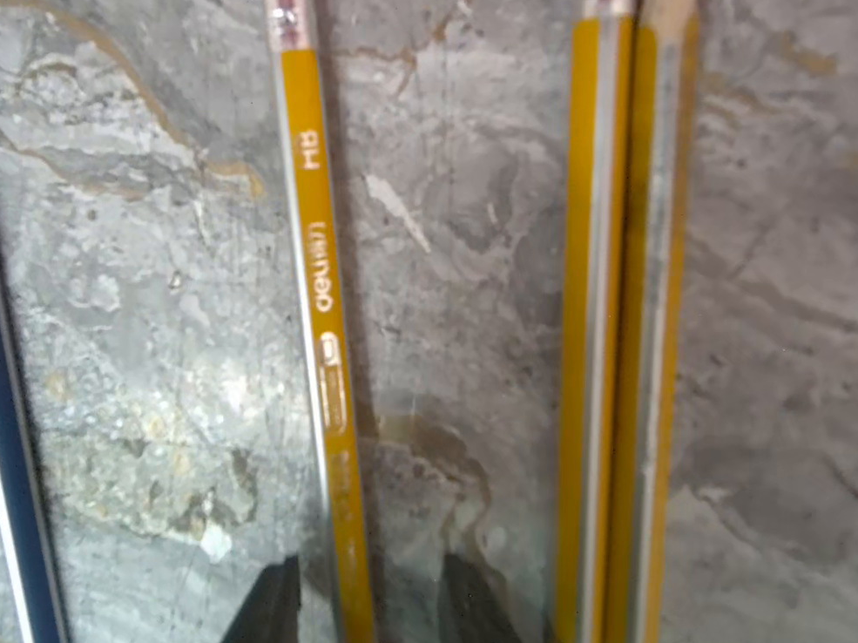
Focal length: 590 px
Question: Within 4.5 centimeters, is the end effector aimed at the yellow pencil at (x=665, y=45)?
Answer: No

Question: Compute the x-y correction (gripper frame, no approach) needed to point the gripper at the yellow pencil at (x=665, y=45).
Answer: To center the yellow pencil at (x=665, y=45) on the tool axis, the gripper moves 0.036 meters right and 0.078 meters up.

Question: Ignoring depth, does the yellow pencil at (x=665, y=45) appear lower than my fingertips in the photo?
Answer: No.

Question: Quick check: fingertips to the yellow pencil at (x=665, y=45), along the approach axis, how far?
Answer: The along-axis distance from the fingertips to the yellow pencil at (x=665, y=45) works out to 0.015 meters.

